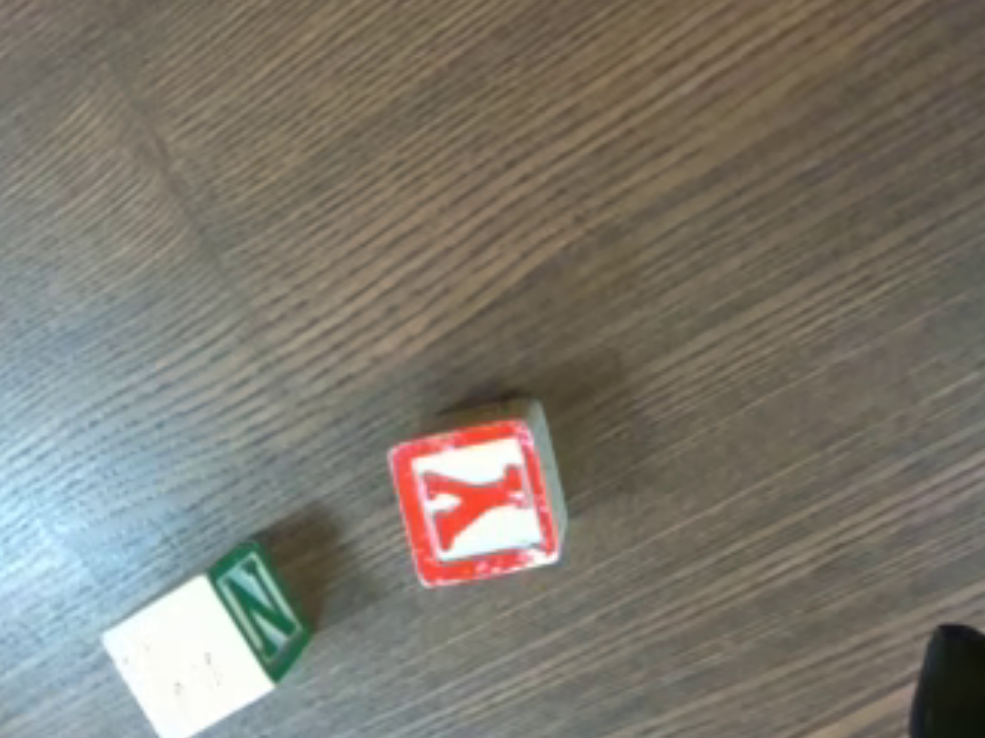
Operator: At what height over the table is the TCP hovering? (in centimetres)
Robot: I'd estimate 13.4 cm.
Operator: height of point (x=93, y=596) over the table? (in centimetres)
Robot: Its height is 0.0 cm.
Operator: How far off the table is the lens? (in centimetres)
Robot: The camera is at 22.4 cm.
